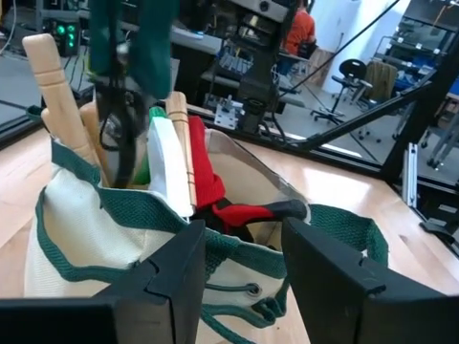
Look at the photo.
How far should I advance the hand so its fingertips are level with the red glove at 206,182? The fingertips would draw even with the red glove at 206,182 after a forward move of 13.5 centimeters.
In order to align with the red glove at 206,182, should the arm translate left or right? To line up with the red glove at 206,182, the gripper must shift left.
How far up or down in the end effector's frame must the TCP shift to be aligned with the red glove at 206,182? In the end effector's frame, the vertical correction needed to align with the red glove at 206,182 is 3.5 centimeters down.
